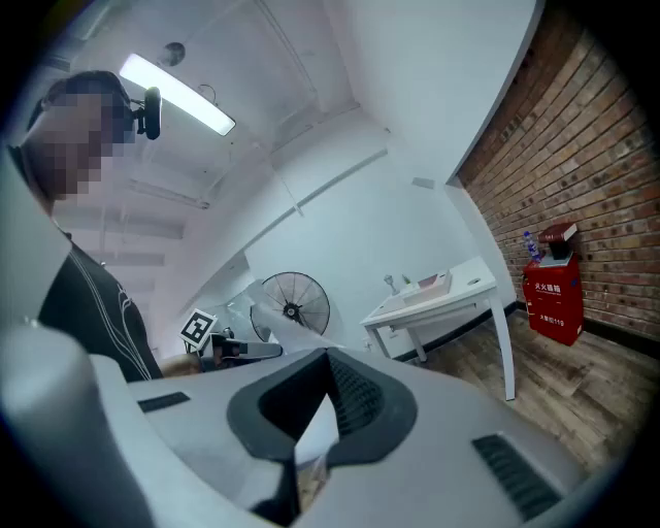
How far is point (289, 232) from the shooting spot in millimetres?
1787

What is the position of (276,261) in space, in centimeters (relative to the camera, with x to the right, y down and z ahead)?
(-65.3, -4.8, 183.1)

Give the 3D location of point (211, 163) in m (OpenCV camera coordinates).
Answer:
(-1.749, -1.502, 1.720)

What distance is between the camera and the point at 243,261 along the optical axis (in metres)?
2.249

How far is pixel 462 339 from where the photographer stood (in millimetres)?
1115

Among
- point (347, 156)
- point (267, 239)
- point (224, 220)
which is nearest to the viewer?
point (347, 156)

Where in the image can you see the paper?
[315,438]

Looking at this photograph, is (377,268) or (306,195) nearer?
(377,268)

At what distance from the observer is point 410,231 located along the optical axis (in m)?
1.391

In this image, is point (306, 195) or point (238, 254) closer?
point (306, 195)

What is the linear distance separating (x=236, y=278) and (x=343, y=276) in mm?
1885

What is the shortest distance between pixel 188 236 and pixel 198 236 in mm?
470

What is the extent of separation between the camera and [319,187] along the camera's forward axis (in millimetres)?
1631

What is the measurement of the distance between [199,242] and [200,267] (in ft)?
1.504

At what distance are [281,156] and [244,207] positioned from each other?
87.4 cm

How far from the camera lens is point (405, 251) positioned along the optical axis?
4.605 feet

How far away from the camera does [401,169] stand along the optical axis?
140.9 centimetres

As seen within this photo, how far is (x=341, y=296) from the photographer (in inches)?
62.41
